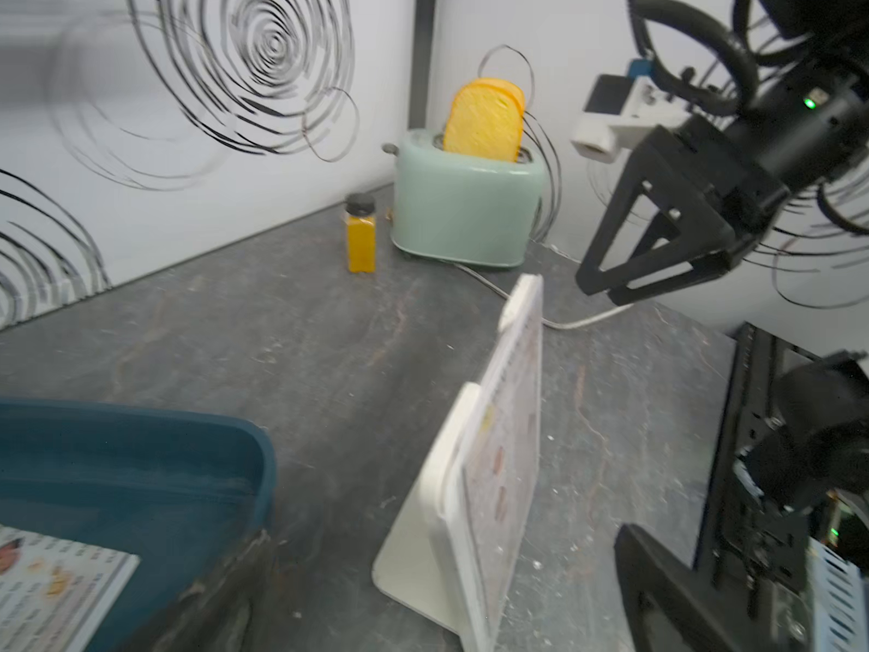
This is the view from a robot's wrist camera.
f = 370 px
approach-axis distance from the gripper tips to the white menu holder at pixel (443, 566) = 4.1 centimetres
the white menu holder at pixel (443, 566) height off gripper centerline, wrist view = down by 7.9 centimetres
